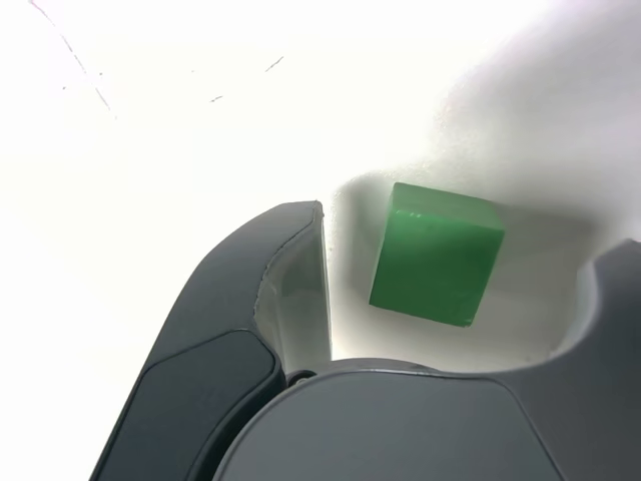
Between the surface at (x=344, y=173) and the surface at (x=52, y=268), the one more in the foreground is the surface at (x=344, y=173).
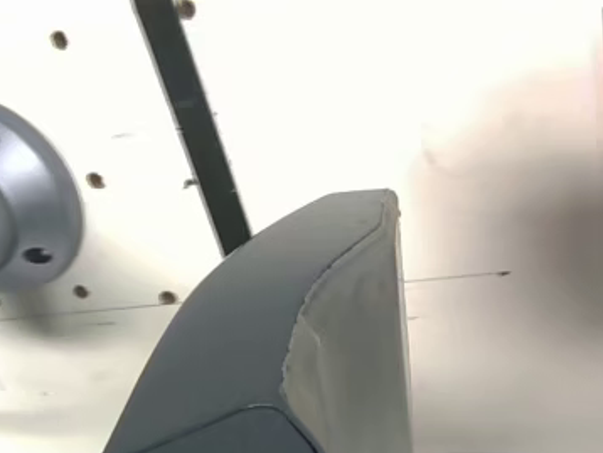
Between the surface at (x=73, y=278) and the surface at (x=108, y=115), the one more in the foreground is the surface at (x=108, y=115).
